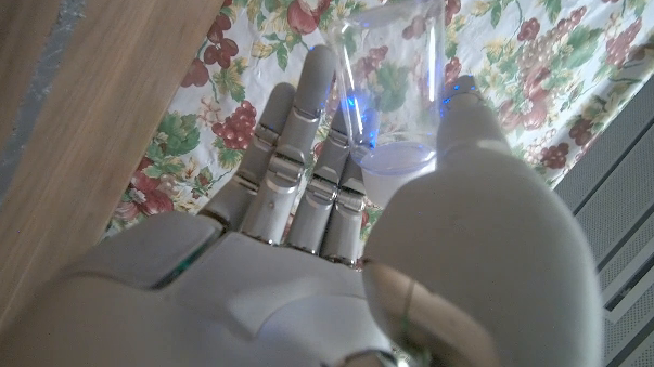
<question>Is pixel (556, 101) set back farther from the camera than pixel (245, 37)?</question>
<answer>yes</answer>
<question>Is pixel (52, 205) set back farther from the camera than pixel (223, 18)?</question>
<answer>no</answer>
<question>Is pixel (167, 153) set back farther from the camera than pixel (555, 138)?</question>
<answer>no</answer>
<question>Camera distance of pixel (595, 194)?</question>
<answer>109.8 cm</answer>
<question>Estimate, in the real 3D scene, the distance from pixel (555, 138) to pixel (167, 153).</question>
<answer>86.4 cm</answer>
